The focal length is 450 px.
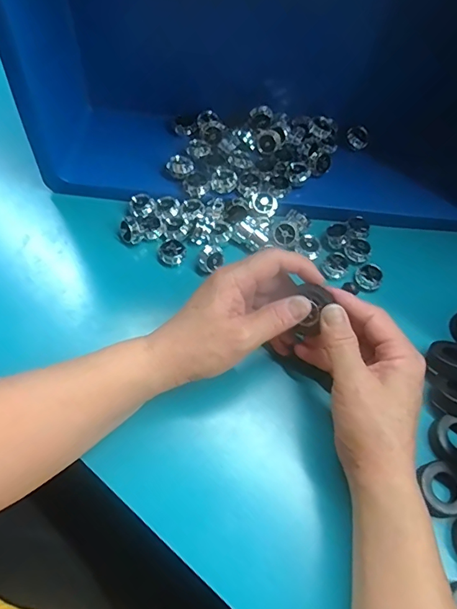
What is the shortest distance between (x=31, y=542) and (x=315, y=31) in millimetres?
662

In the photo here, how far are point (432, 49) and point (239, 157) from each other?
312mm

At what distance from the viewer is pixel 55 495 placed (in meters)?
0.521

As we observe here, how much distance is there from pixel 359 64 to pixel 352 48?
22 mm

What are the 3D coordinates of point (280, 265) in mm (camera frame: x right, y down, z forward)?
(38, -29, 329)

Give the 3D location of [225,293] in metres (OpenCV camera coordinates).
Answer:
(-0.002, -0.008, 0.317)

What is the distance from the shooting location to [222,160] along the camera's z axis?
1.489 ft

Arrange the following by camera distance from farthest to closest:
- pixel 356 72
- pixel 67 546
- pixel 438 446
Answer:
pixel 356 72
pixel 67 546
pixel 438 446

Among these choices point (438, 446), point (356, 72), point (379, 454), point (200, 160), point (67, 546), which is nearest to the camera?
point (379, 454)

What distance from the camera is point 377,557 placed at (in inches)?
10.64

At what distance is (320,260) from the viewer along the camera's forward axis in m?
0.431

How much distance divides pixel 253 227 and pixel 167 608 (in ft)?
1.361

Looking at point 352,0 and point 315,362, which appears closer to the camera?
point 315,362

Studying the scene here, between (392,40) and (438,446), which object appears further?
(392,40)

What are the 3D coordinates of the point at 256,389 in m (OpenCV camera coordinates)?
(0.023, 0.071, 0.377)

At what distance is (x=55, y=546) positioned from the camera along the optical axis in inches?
19.75

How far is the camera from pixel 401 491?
0.897 feet

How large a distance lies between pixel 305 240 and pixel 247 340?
0.536 feet

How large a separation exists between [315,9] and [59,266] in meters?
0.406

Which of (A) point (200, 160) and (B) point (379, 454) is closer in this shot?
(B) point (379, 454)

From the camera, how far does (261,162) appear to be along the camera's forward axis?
18.02 inches

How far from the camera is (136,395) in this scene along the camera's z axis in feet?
1.036

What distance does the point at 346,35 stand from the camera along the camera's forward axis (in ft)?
1.761
